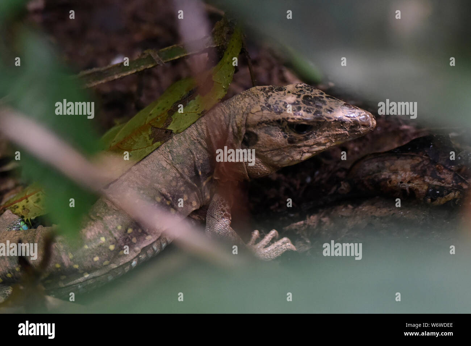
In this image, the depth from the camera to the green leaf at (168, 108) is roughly 18.0 cm.
